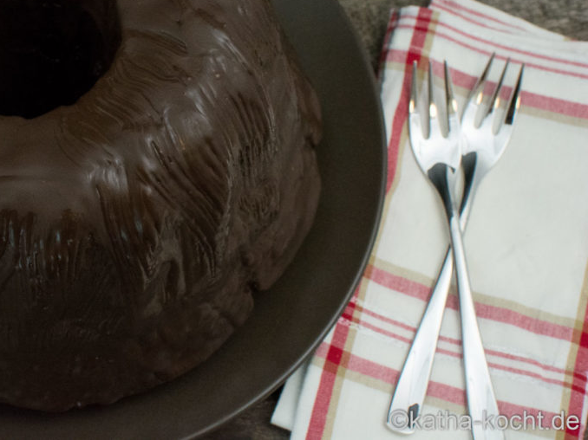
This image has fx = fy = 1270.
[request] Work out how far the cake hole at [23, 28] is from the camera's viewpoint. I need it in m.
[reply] approx. 0.454 metres
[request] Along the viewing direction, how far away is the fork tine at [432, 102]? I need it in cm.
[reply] approx. 50.3 centimetres
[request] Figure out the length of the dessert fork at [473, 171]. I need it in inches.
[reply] approx. 5.7 inches
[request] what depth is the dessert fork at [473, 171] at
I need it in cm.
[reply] approx. 49.0 centimetres
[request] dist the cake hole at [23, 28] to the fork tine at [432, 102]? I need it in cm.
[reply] approx. 16.6 centimetres
